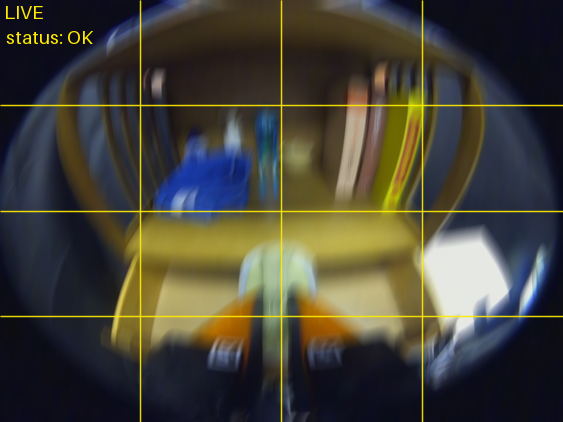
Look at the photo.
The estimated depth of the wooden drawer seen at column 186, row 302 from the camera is 30.9 centimetres.
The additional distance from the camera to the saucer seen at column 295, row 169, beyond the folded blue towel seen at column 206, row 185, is 14.3 centimetres.
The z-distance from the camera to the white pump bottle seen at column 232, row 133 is 43.4 centimetres.
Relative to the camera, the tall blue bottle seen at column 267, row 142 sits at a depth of 44.3 centimetres.
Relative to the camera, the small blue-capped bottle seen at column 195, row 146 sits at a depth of 44.1 centimetres.
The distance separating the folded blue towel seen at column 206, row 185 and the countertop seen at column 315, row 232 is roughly 21.6 centimetres.
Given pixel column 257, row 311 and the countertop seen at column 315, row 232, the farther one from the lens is the countertop seen at column 315, row 232.
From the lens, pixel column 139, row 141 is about 29.5 centimetres away.
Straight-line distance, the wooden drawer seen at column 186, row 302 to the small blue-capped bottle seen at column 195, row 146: 42.7 centimetres.
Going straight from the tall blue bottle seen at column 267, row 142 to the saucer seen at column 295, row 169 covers 10.5 centimetres.
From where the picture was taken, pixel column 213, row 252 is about 27.5 centimetres away.
